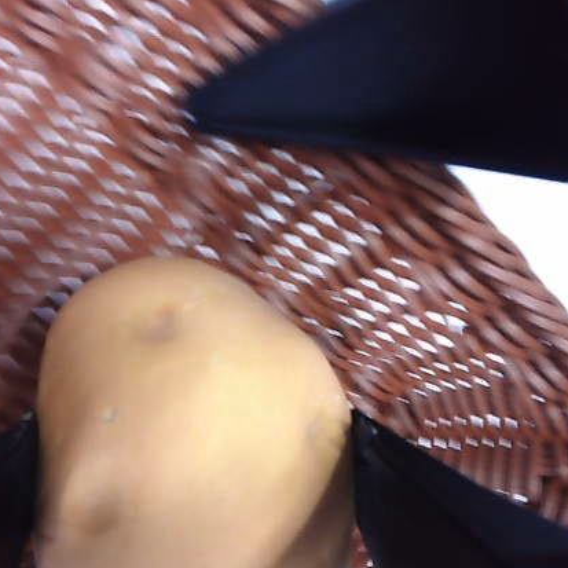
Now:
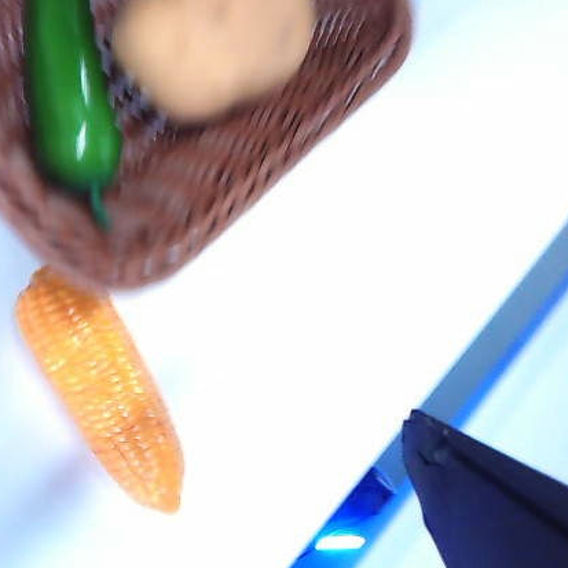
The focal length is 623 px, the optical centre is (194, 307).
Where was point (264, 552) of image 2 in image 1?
out of view
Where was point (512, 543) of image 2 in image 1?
on the gripper
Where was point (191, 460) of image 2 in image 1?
out of view
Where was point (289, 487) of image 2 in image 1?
out of view
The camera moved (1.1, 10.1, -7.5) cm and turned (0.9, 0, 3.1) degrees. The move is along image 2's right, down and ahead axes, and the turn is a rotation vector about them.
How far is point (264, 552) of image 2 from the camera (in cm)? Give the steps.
In image 1: out of view, so can't triangulate
Estimated depth ≈ 31.9 cm
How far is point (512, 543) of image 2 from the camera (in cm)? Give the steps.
In image 1: it moves with the camera, so can't triangulate
Estimated depth ≈ 8.1 cm
